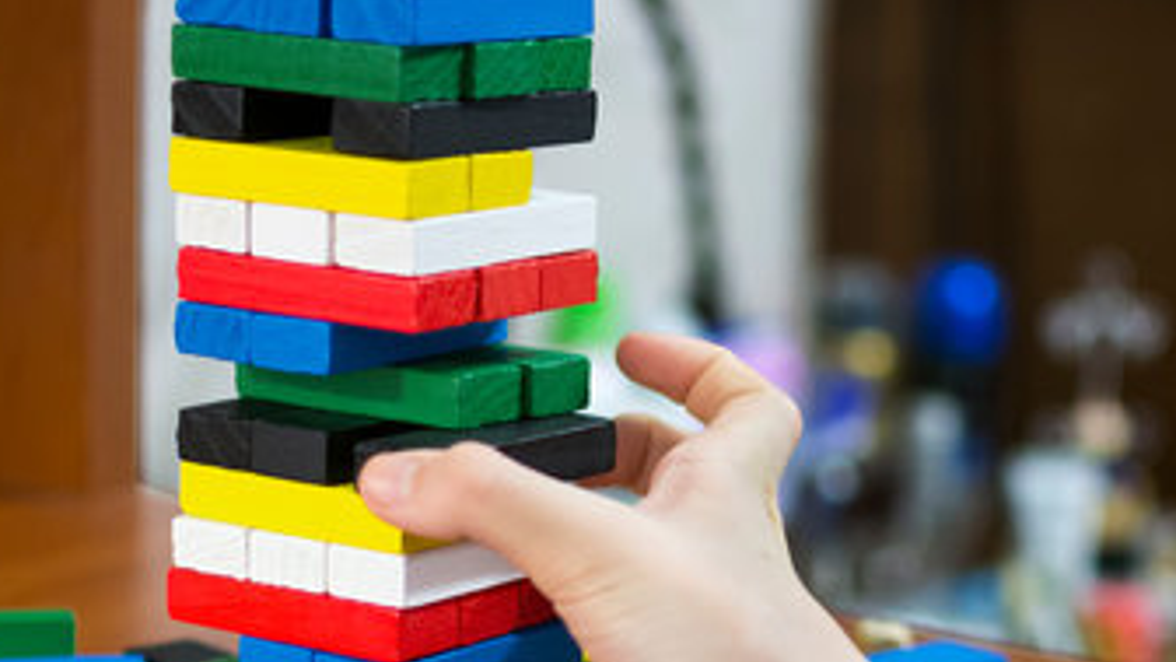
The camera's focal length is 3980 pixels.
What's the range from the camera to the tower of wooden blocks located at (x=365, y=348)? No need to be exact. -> Approx. 93 centimetres.
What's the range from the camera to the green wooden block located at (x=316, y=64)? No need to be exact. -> Approx. 92 centimetres.
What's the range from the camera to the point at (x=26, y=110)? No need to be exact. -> Approx. 129 centimetres.
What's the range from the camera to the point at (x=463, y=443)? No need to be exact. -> Approx. 92 centimetres.
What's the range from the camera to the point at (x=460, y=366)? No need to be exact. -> Approx. 94 centimetres.
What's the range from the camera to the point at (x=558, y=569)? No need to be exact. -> Approx. 90 centimetres.
